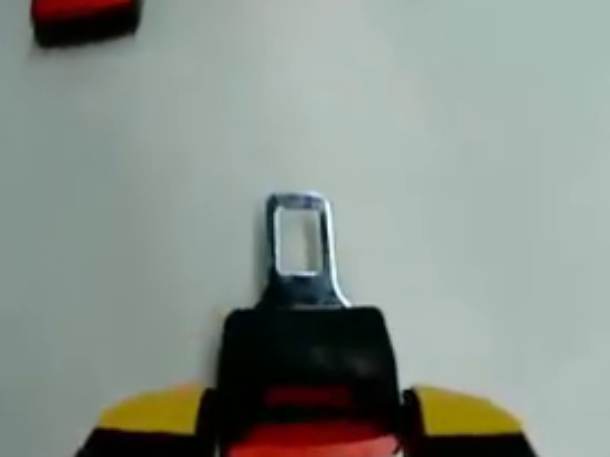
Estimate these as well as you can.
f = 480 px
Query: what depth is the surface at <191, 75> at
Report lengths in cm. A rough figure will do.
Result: ~19 cm
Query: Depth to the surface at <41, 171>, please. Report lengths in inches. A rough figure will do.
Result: ~6 in
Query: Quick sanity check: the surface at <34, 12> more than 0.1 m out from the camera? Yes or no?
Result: yes
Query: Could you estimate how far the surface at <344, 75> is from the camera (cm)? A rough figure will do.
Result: ~20 cm
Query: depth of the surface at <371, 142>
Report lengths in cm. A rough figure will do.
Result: ~18 cm
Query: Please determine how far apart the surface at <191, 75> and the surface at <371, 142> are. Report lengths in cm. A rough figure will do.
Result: ~8 cm
